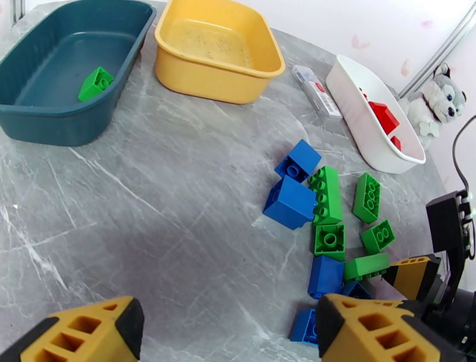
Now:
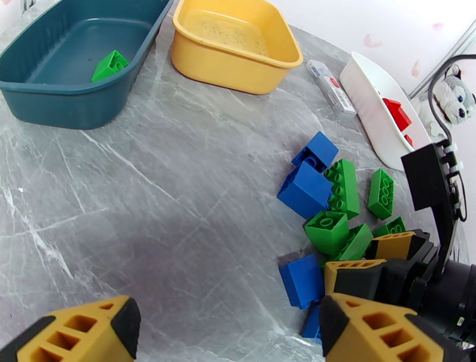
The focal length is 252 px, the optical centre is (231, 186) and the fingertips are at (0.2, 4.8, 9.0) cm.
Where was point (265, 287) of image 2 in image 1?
[249, 294]
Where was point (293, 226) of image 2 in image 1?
[275, 234]
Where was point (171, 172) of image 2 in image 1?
[155, 186]
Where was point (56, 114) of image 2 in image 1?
[45, 134]
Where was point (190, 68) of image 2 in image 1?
[173, 82]
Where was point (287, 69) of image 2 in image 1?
[269, 78]
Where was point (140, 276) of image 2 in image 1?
[129, 286]
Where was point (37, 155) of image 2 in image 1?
[29, 173]
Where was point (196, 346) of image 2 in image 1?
[184, 351]
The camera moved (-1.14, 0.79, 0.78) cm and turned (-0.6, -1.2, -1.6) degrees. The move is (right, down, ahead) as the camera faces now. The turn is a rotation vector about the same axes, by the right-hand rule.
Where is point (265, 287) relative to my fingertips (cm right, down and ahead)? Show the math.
In image 1: (249, 294)
Lens distortion: too large to triangulate
Depth by eye ≈ 19.4 cm
Right of the camera ≈ 2.8 cm
Down from the camera ≈ 8.3 cm
From the fingertips = (right, down, depth) - fingertips = (2.8, 8.3, 19.4) - (0.2, 4.8, 9.0) = (2.6, 3.5, 10.4) cm
Would the fingertips close on that exact spot? no
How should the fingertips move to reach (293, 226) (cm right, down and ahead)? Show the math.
In image 1: (275, 234)
Lens distortion: small
Without the rotation = (275, 234) rotated by (0.6, 1.2, 1.6) degrees = (279, 233)
Parallax in x = 279 - 293 = -14 px
Pixels from centre = 279 - 231 = 48 px
Depth = (focal length × move right - pixels from centre × move ahead) / parallax = (252 × (-1.14) - 48 × 0.78) / (-14) = (-287.28 - 37.44) / (-14) = -324.72 / (-14) = 23.2 cm
Right of the camera ≈ 5.8 cm
Down from the camera ≈ 3.8 cm
From the fingertips = (right, down, depth) - fingertips = (5.8, 3.8, 23.2) - (0.2, 4.8, 9.0) = (5.6, -1.0, 14.2) cm
Would the fingertips close on that exact spot? no
